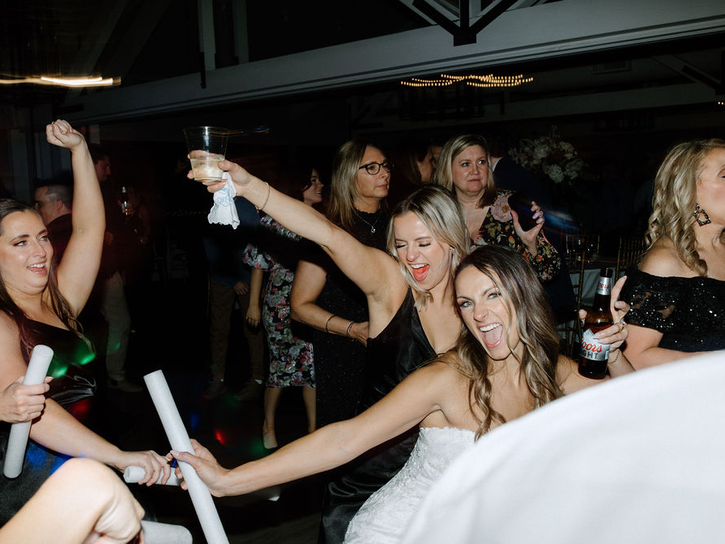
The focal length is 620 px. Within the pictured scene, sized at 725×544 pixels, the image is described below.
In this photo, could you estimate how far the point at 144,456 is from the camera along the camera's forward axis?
1534 mm

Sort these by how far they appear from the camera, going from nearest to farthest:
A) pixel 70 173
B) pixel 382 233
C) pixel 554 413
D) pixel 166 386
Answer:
pixel 554 413 < pixel 166 386 < pixel 382 233 < pixel 70 173

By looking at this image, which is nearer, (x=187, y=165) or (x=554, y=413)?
(x=554, y=413)

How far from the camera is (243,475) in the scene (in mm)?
1505

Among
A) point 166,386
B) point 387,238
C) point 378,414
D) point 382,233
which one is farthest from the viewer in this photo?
point 382,233

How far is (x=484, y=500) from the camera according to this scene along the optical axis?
409 mm

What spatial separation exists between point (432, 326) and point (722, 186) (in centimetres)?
122

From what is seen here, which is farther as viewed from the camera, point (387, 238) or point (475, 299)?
point (387, 238)

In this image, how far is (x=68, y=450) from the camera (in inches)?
66.5

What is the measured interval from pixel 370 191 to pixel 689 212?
1346 mm

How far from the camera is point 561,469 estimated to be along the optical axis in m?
0.42

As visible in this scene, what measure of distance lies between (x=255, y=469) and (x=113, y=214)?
394 cm

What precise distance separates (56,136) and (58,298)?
54 cm

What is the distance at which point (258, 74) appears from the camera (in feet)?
20.7

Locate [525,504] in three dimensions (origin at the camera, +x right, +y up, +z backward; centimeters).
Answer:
(11, -16, -42)

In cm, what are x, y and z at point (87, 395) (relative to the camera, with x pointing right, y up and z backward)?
(-87, -39, -198)

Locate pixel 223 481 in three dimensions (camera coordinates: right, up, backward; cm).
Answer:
(-33, -49, -147)

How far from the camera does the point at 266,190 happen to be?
185 centimetres

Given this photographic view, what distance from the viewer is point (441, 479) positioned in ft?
1.33

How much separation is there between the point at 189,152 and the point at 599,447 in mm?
1430

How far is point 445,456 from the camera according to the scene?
173cm

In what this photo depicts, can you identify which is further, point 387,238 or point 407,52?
point 407,52

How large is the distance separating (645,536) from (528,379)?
1382mm
